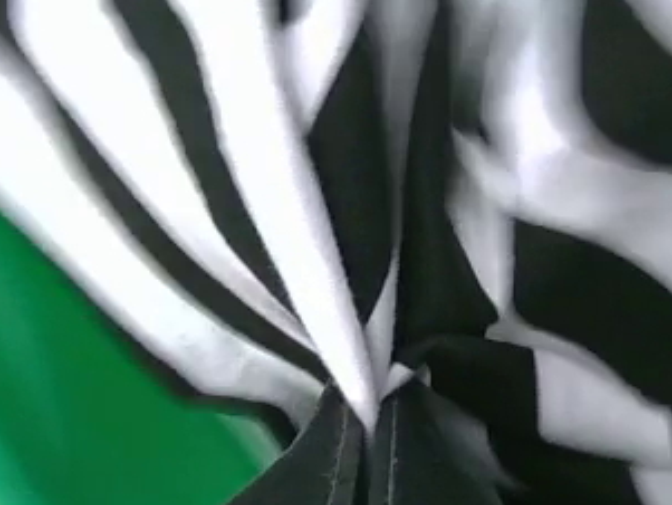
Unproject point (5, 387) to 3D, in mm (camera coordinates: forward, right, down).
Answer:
(153, -56, 23)

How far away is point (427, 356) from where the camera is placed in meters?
0.136

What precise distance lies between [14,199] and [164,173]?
35 millimetres

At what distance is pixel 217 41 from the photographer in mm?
139

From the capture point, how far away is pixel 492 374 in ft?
0.455

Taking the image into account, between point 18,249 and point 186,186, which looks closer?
point 186,186

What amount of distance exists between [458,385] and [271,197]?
42 mm

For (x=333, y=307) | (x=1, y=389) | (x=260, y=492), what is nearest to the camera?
(x=260, y=492)

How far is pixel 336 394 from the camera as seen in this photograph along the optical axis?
0.132 m

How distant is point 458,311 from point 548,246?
17 millimetres

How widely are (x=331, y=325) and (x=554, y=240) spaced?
1.45 inches

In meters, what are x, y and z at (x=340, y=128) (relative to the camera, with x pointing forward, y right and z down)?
(0.133, 0.001, -0.018)

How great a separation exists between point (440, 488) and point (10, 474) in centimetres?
8.3

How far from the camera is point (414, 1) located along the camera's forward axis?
142 millimetres

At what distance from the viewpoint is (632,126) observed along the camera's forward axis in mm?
129

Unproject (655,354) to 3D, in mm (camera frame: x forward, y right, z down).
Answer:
(135, 51, 16)

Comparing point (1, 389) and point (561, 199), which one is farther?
point (1, 389)

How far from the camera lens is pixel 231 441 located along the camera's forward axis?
0.179 meters

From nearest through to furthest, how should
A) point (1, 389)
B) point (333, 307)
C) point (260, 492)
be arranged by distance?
point (260, 492)
point (333, 307)
point (1, 389)

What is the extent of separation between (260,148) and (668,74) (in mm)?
62

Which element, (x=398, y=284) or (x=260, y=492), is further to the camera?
(x=398, y=284)

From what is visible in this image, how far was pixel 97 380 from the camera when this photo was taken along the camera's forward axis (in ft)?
0.542

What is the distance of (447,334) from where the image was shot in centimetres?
13.8
